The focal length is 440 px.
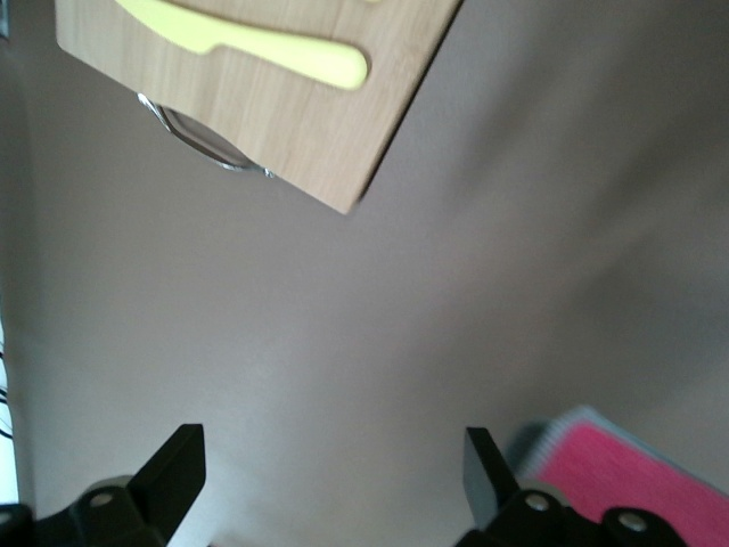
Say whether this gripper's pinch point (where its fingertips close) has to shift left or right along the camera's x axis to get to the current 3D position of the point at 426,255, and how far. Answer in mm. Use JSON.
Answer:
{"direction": "right", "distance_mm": 54}

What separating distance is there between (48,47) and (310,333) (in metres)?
0.301

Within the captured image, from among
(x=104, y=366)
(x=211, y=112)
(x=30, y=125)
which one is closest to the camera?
(x=211, y=112)

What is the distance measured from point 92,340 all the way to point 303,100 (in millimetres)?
417

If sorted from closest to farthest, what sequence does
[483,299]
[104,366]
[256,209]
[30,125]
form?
[483,299] → [256,209] → [30,125] → [104,366]

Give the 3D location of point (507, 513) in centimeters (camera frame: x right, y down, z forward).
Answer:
(3.2, 5.5, 10.1)

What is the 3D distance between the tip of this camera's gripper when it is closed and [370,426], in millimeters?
292

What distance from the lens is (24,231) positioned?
1.475ft

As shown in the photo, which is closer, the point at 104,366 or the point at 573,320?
the point at 573,320

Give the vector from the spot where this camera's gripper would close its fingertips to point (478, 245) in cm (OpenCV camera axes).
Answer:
(8.8, -8.0, 14.1)

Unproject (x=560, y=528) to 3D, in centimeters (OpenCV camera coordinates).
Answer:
(4.3, 5.6, 9.7)

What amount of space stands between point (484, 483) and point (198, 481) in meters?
0.093

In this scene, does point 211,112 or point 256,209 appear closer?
point 211,112

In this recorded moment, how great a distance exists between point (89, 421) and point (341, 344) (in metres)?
0.471

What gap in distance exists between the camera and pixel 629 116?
0.783ft

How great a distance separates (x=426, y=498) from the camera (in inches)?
18.62

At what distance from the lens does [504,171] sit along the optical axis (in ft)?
0.900

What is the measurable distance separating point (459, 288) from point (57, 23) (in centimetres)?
33.3

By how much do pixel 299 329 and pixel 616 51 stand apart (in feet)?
1.011

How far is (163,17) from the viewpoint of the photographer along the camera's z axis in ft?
0.888

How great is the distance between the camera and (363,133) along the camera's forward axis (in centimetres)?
27.6

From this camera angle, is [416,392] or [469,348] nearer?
[469,348]

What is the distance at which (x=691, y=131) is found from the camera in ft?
0.764

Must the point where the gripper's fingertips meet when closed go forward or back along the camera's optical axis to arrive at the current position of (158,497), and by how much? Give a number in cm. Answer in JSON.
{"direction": "back", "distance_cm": 4.8}

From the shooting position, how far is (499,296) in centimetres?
32.0

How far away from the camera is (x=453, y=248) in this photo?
312 mm

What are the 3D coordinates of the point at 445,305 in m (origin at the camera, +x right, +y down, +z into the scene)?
(0.060, 0.024, 0.339)
